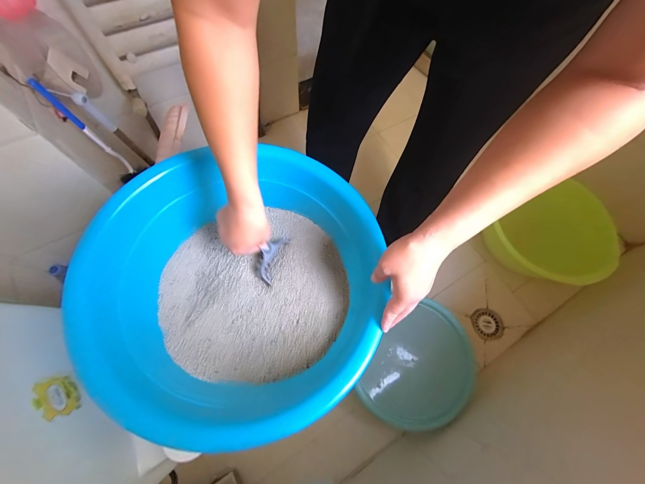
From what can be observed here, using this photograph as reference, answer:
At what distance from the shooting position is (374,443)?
34.78 inches

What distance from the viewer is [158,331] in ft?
1.57

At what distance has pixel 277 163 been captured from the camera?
50.0cm

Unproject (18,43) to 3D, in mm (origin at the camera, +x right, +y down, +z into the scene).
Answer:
(-648, -422, 581)

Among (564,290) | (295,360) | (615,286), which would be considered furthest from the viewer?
(564,290)

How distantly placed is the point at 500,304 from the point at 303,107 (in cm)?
121.6

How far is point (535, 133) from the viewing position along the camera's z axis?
0.26 metres

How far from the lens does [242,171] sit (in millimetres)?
366

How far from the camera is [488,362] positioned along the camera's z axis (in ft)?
3.12

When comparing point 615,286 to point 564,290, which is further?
point 564,290

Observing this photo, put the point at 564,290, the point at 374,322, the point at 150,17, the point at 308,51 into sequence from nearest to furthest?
the point at 374,322
the point at 150,17
the point at 564,290
the point at 308,51

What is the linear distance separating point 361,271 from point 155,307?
37.9 centimetres

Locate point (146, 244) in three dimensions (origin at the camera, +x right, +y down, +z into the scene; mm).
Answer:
(-314, 5, 488)

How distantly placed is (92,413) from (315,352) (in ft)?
1.31

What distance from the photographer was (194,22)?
10.37 inches

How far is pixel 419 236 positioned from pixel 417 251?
0.058ft

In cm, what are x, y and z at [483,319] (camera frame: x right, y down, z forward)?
(60.4, 29.3, 102.4)

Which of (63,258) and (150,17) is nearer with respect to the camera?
(150,17)

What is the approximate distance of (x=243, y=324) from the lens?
50.1cm

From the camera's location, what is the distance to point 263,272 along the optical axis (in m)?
0.50

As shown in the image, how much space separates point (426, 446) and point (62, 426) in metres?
0.88

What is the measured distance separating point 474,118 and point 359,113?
22.9 cm
